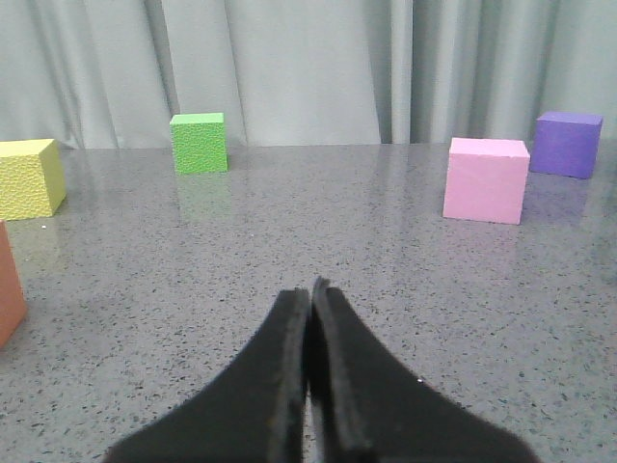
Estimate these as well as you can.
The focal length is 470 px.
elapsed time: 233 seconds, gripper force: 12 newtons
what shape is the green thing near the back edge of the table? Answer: it's shaped like a cube.
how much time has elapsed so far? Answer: 233 seconds have elapsed so far.
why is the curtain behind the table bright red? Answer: it's not red, it's pale grey-white
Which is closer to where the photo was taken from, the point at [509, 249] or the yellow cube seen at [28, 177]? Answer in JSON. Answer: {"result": "point at [509, 249]"}
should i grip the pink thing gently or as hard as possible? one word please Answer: gently
